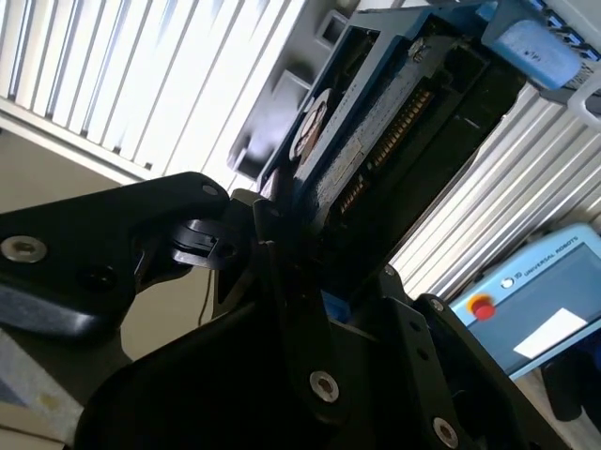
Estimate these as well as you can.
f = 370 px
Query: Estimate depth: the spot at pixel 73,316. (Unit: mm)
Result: 62
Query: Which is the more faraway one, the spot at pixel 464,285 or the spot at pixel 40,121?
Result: spot at pixel 464,285
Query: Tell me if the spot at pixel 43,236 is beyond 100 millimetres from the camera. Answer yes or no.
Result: No
